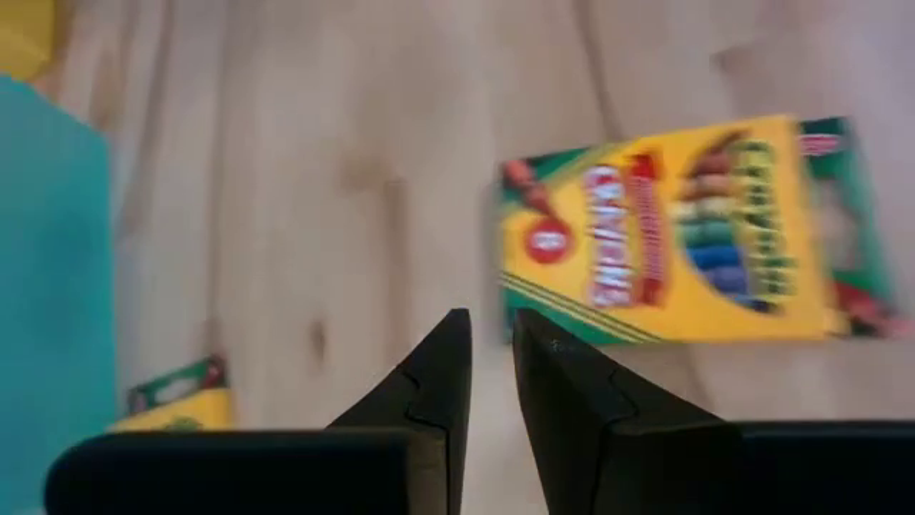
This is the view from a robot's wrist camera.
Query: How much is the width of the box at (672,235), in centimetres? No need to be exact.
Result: around 7 cm
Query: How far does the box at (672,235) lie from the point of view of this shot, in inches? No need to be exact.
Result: around 6 in
